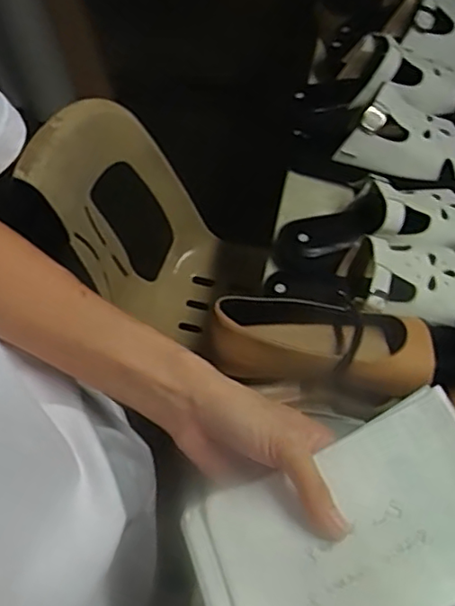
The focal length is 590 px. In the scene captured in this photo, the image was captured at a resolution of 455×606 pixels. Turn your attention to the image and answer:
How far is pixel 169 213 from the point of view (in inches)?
43.90

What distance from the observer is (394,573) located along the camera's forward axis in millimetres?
312

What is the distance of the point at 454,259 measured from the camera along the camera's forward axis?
2.203ft

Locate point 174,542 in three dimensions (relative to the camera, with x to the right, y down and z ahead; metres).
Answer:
(-0.050, 0.228, 0.566)

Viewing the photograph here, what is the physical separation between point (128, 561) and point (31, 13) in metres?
1.687

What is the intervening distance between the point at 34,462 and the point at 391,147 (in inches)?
24.00

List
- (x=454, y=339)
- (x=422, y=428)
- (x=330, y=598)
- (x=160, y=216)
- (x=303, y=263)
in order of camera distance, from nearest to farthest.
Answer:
(x=330, y=598) → (x=422, y=428) → (x=454, y=339) → (x=303, y=263) → (x=160, y=216)

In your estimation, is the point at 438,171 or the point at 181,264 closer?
the point at 438,171

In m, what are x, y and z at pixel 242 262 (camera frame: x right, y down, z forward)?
(0.028, -0.078, 1.128)

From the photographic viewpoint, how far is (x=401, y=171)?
75.4 cm

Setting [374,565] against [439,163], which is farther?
[439,163]

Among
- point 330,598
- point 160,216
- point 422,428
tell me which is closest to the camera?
point 330,598

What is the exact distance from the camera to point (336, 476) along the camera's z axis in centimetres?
34.5

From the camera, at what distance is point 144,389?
35.5 centimetres

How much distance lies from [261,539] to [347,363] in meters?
0.253

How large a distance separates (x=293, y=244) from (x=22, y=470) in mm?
481

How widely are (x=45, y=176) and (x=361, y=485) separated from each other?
2.093 feet

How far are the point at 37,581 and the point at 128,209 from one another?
75.9 centimetres

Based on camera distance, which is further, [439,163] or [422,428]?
[439,163]

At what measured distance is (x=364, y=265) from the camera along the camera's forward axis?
674 millimetres

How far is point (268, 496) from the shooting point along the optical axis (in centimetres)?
34.9

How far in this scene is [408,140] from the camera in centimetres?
74.1

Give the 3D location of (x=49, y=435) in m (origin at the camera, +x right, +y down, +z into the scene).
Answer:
(-0.092, 0.068, 0.309)
